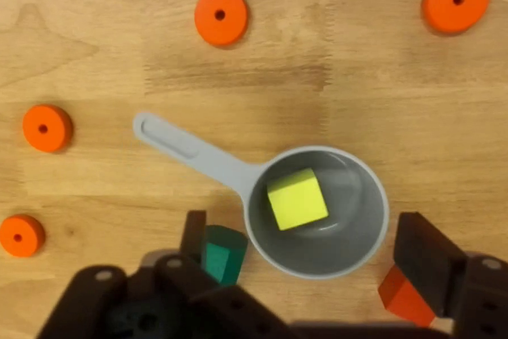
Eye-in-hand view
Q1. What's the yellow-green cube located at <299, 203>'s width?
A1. 0.035m

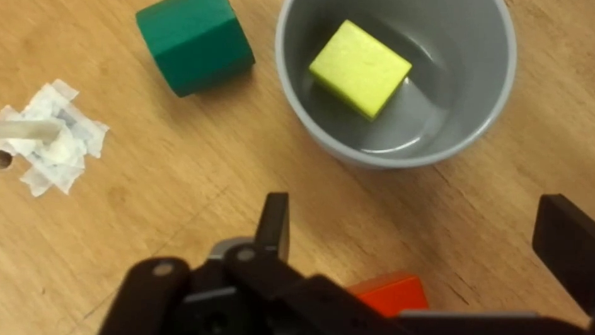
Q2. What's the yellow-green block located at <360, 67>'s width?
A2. 0.034m

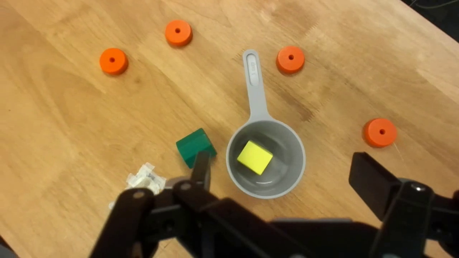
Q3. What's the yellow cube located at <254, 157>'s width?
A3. 0.034m

